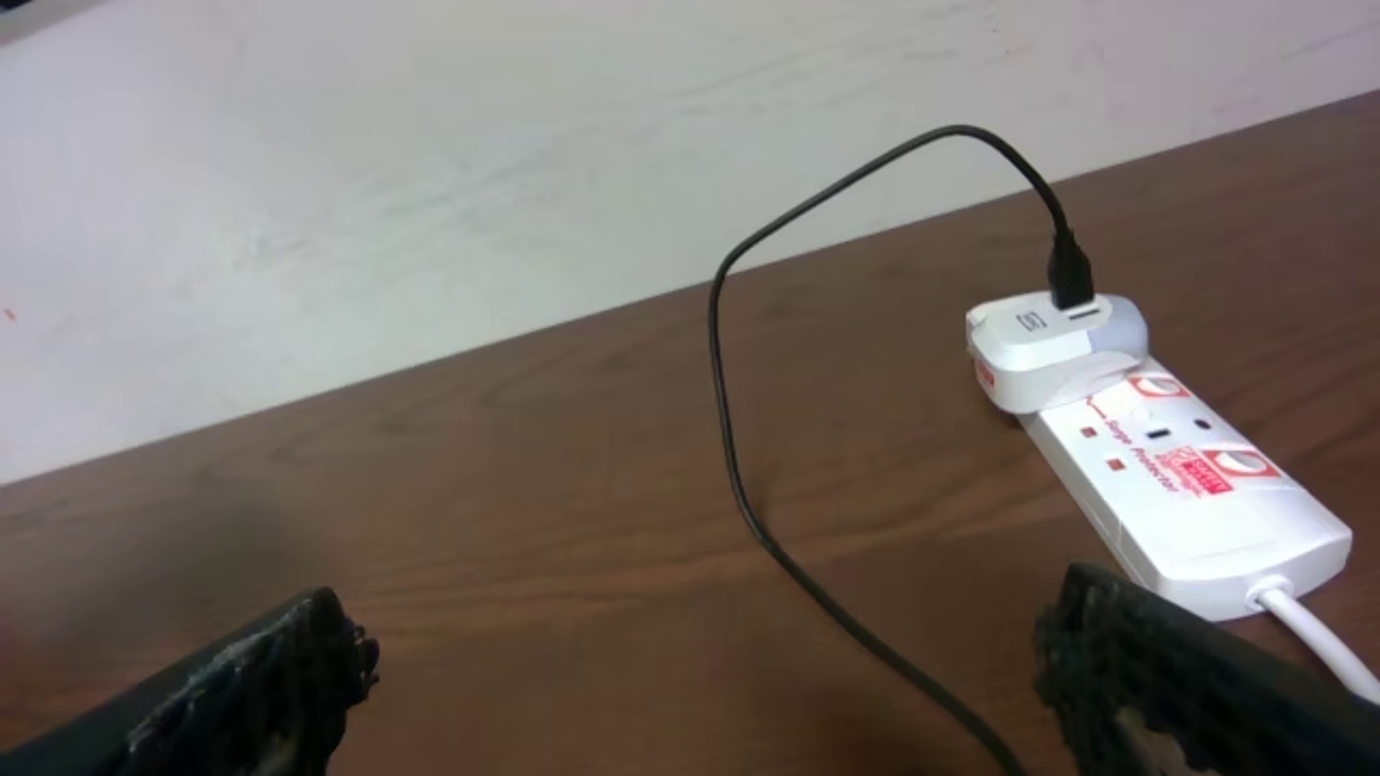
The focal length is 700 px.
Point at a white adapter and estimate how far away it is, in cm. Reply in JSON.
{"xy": [1051, 354], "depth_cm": 30.1}
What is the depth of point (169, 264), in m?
0.613
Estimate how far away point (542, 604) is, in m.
0.347
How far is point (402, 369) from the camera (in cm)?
66.4
